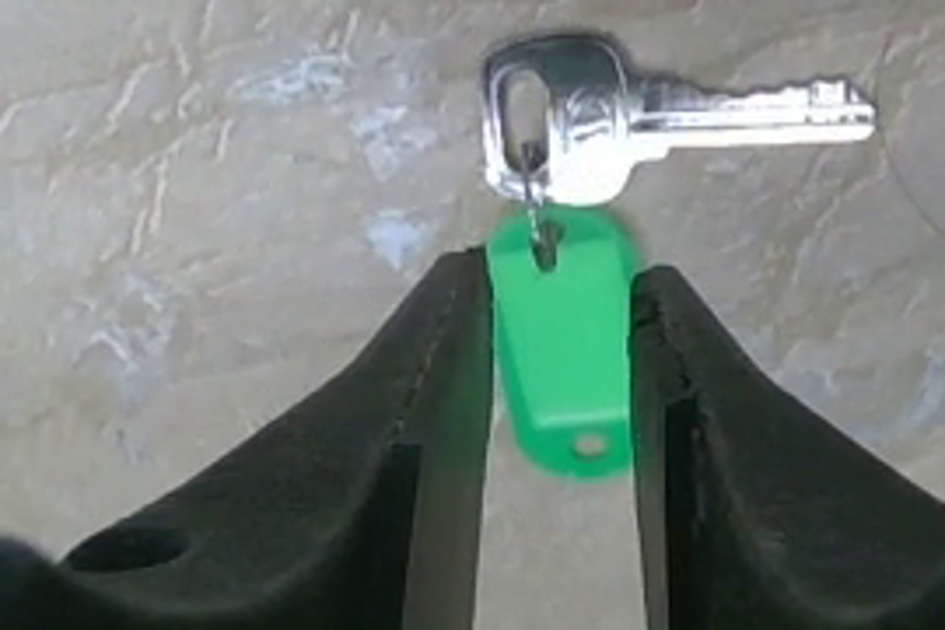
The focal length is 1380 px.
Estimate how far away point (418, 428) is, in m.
0.097
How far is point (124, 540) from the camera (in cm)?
7.8
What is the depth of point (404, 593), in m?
0.077
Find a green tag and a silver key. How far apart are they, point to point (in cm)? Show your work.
Green tag: at (558, 316), depth ≈ 19.8 cm
Silver key: at (610, 120), depth ≈ 18.5 cm
Difference across the image ≈ 2.9 cm
Depth difference = 19.8 − 18.5 = 1.3 cm
Straight-line distance = √(difference across the image² + depth difference²) = √(2.9² + 1.3²) = 3.2 cm
